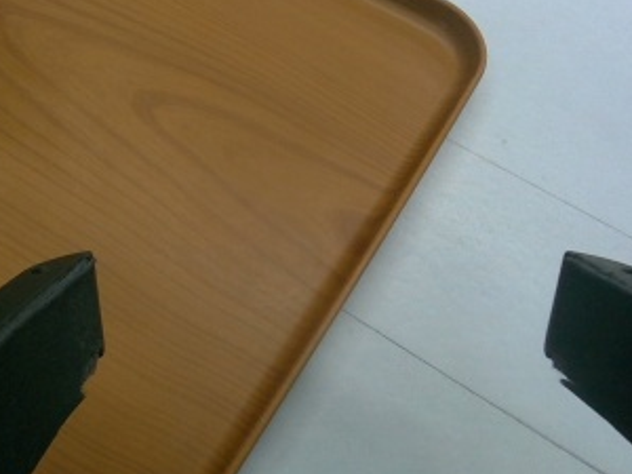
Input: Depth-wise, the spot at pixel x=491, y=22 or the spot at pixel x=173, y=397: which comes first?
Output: the spot at pixel x=173, y=397
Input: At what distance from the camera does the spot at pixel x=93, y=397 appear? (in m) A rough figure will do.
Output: 0.14 m or so.
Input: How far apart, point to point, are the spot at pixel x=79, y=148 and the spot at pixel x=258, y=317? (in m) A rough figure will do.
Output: It comes to 0.10 m.
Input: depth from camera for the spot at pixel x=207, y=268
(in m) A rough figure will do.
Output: 0.17 m, roughly.
